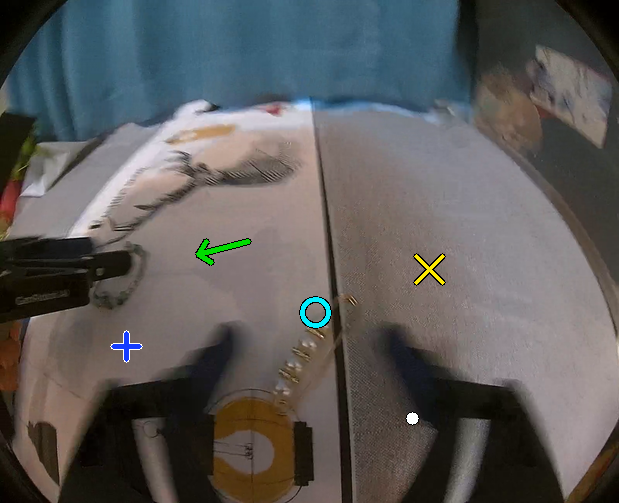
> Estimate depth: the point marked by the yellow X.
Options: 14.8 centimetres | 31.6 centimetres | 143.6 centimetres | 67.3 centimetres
14.8 centimetres
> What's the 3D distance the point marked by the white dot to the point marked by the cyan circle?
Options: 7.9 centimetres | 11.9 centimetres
7.9 centimetres
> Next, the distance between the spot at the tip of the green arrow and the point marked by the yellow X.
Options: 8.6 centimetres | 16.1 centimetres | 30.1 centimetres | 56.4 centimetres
16.1 centimetres
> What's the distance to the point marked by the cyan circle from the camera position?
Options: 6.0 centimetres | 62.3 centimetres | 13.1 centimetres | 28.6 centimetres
13.1 centimetres
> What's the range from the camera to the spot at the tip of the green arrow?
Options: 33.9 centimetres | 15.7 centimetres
15.7 centimetres
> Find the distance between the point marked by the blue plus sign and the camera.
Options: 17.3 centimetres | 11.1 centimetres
11.1 centimetres
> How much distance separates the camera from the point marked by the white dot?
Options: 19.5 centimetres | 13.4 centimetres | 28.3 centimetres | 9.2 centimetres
9.2 centimetres
